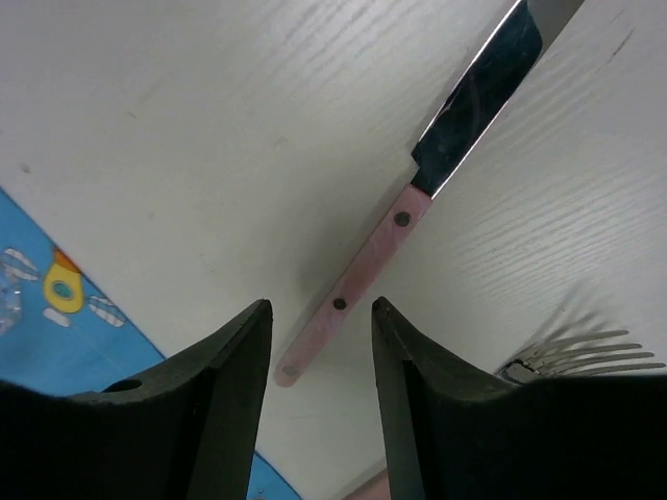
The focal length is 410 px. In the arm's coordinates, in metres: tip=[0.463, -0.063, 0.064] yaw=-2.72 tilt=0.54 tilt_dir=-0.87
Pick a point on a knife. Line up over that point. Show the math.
Knife: at (528, 28)
Where the gripper would land: (336, 270)
Error right in the picture ≈ 0.066 m
Error up in the picture ≈ 0.092 m
Picture right, in the arm's axes = (cos(yaw), sin(yaw)) = (cos(-2.72), sin(-2.72)) = (-0.912, -0.409)
Picture up, in the arm's axes = (-sin(yaw), cos(yaw)) = (0.409, -0.912)
Move = error right × picture right + error up × picture up = 0.066 × (-0.912, -0.409) + 0.092 × (0.409, -0.912) = (-0.023, -0.111) m
Goal = tip + move = (0.463, -0.063) + (-0.023, -0.111) = (0.440, -0.174) m
Distance to move = √((-0.023)² + (-0.111)²) = 0.113 m
Lined up to begin with (within 0.02 m)? 0.113 ≥ 0.02, so no
